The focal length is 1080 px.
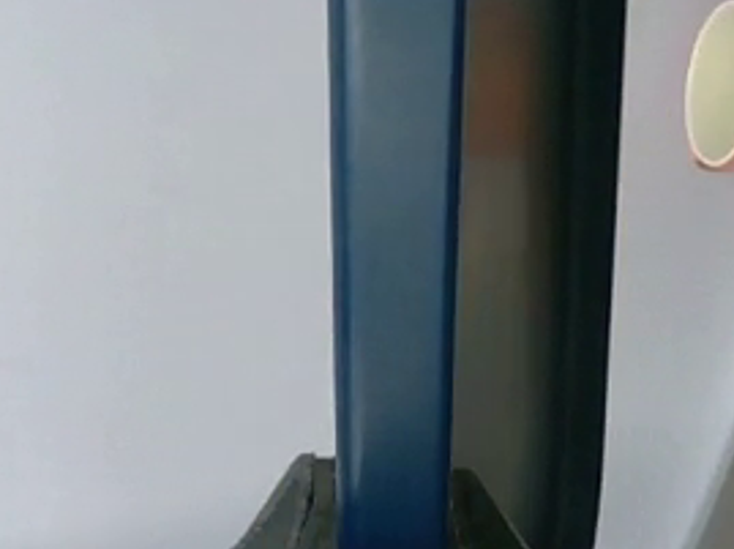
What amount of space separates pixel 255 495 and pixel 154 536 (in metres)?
0.079

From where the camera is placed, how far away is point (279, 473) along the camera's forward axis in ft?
2.396

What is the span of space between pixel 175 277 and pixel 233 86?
12.5 cm

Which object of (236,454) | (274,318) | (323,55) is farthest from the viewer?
(236,454)

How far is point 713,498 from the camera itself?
29.65 inches

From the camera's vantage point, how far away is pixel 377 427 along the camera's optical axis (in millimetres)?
98

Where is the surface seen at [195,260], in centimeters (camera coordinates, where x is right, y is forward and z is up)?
(-10.0, 63.5, 0.7)

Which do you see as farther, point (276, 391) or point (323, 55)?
point (276, 391)

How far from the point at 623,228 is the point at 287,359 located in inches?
8.79

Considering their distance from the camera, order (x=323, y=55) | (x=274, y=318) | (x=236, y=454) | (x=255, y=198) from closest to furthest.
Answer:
(x=323, y=55), (x=255, y=198), (x=274, y=318), (x=236, y=454)

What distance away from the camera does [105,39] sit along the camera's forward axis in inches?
22.09

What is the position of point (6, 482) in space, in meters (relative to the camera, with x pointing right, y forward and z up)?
(-0.238, 0.712, -0.138)

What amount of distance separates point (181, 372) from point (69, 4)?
0.236m

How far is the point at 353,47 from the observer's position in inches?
3.56

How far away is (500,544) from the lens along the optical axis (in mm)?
104

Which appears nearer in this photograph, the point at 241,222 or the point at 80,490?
the point at 241,222

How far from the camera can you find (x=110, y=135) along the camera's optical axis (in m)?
0.589

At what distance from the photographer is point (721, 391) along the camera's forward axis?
0.726m

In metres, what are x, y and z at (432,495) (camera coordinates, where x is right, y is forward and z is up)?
(0.006, 0.100, -0.021)

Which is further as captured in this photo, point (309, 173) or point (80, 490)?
point (80, 490)

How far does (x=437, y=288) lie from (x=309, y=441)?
634 mm

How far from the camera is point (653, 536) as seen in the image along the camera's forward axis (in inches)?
31.53
